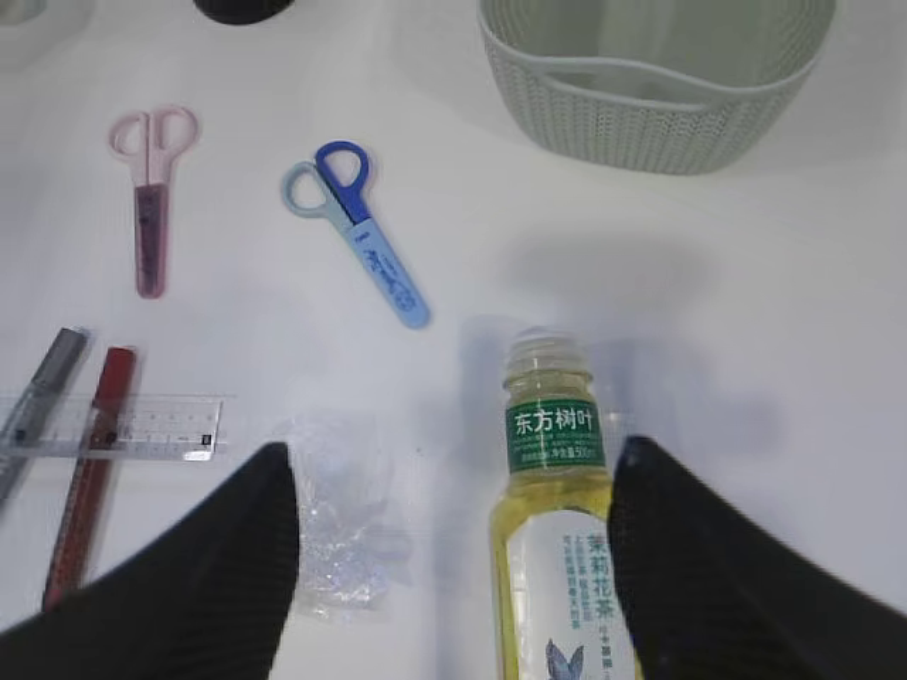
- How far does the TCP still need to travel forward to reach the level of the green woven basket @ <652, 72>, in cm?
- 18.7 cm more.
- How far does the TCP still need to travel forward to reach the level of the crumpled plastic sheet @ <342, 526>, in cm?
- 16.3 cm more.
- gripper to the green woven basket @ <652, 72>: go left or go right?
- It's right for the green woven basket @ <652, 72>.
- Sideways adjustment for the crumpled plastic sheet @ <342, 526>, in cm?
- 4.9 cm to the left to line up with the crumpled plastic sheet @ <342, 526>.
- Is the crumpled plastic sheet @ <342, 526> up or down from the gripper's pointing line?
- For pointing at the crumpled plastic sheet @ <342, 526>, the required vertical shift in the gripper's own frame is down.
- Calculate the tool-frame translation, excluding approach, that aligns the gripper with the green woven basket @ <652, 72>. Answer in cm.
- The sideways and vertical offset from the gripper's axis to the green woven basket @ <652, 72> is 8.3 cm to the right and 4.5 cm up.
